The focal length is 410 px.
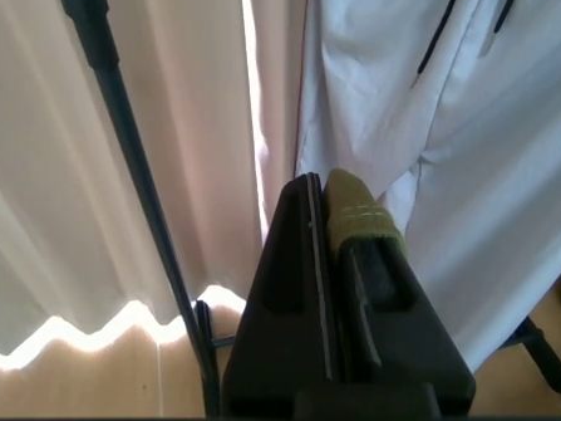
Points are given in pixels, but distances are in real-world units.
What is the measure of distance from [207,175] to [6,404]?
70.4 cm

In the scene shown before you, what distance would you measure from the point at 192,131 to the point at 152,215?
0.745 feet

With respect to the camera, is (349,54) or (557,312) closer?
(349,54)

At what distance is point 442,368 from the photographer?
0.071m

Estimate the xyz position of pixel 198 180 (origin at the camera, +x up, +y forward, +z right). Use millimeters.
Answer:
(56, 760, -150)

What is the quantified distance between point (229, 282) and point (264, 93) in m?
0.546

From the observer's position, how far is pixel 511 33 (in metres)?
0.307

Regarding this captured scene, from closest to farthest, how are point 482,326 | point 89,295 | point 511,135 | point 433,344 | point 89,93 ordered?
point 433,344
point 511,135
point 482,326
point 89,93
point 89,295

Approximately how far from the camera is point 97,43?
0.343 metres

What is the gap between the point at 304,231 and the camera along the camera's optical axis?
0.340ft

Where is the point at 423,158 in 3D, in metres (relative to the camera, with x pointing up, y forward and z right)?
(0.060, 0.468, 0.165)

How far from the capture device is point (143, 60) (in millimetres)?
579

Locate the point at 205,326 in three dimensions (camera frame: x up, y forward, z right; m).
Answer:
(-0.274, 0.985, -0.179)

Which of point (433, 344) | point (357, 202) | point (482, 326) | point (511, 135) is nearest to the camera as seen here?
point (433, 344)

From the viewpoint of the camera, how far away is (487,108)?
0.354 m

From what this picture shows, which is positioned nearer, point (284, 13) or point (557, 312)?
point (284, 13)

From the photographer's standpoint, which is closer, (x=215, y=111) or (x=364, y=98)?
(x=364, y=98)

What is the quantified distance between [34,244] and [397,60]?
26.26 inches

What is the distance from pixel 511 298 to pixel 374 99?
10.63 inches

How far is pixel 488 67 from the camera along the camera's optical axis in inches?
13.12

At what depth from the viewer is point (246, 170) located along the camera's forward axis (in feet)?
2.386

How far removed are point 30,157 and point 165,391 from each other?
1.905 ft

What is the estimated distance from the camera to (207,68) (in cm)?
58.9
